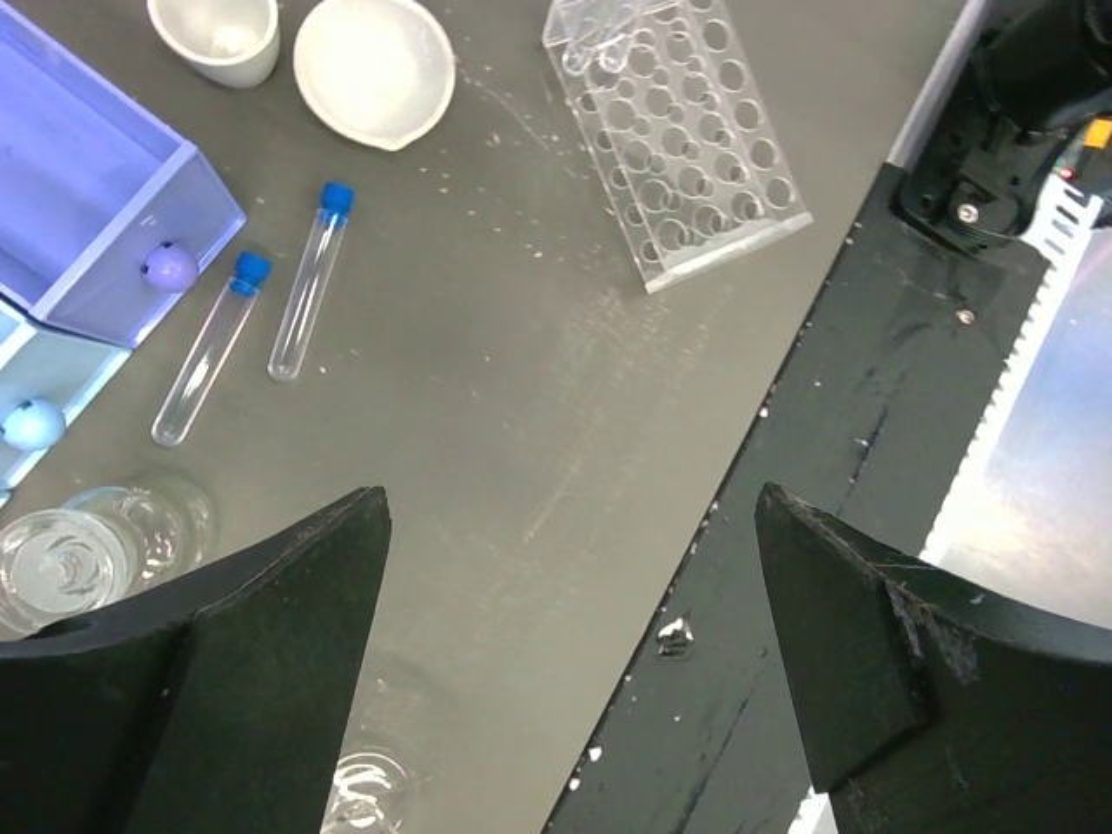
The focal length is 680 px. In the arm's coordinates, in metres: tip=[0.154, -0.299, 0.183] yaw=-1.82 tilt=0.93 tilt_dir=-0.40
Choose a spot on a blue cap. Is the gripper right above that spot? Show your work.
Blue cap: pixel (337, 198)
Where the gripper would land: (500, 476)
Gap right in the picture ≈ -0.072 m
Gap up in the picture ≈ 0.121 m
Picture right, in the arm's axes = (cos(yaw), sin(yaw)) = (cos(-1.82), sin(-1.82)) = (-0.247, -0.969)
Picture up, in the arm's axes = (-sin(yaw), cos(yaw)) = (0.969, -0.247)
Move = gap right × picture right + gap up × picture up = -0.072 × (-0.247, -0.969) + 0.121 × (0.969, -0.247) = (0.135, 0.040) m
Goal = tip + move = (0.154, -0.299) + (0.135, 0.040) = (0.289, -0.259) m
Length of the move = √(0.135² + 0.040²) = 0.141 m
Lined up (within 0.02 m)? 0.141 ≥ 0.02, so no
